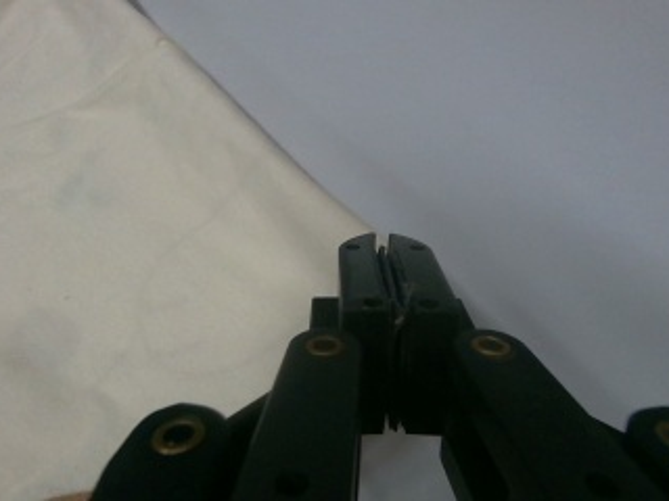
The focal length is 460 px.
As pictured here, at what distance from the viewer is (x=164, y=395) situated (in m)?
0.122

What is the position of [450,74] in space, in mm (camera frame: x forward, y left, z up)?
(170, -44, 66)

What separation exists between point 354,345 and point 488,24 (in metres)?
0.164

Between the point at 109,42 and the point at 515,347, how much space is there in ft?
0.725

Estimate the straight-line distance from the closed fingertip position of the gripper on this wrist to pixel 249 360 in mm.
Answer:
42

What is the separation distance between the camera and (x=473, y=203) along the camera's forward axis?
141mm

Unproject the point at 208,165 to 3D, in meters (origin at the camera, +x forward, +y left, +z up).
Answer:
(0.162, 0.045, 0.030)

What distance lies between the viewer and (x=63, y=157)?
174 mm

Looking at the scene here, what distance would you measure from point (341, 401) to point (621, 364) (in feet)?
0.289

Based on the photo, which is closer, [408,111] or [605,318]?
[605,318]

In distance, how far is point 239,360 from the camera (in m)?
0.124

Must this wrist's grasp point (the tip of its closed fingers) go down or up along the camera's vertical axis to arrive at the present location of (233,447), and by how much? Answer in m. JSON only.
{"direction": "down", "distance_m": 0.020}

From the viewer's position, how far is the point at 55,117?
0.611ft

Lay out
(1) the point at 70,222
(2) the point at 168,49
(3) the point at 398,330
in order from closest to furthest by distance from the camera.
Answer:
(3) the point at 398,330 < (1) the point at 70,222 < (2) the point at 168,49

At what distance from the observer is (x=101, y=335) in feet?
0.439

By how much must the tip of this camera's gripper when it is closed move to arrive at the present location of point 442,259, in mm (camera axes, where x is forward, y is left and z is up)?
(20, -22, 4)

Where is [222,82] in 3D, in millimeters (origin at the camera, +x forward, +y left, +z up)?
(184, 45, 68)

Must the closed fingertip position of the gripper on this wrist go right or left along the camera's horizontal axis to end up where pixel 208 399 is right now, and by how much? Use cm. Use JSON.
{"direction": "left", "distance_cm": 4.2}

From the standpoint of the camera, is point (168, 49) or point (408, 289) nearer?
point (408, 289)

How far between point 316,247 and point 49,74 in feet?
0.520

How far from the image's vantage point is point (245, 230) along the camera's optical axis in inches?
5.74

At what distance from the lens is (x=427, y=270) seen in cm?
8.9

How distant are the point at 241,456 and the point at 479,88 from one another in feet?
0.491

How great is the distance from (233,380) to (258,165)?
75 mm

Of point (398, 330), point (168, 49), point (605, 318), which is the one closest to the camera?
point (398, 330)

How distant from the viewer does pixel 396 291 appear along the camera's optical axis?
9.0cm

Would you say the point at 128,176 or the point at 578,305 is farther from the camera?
the point at 128,176
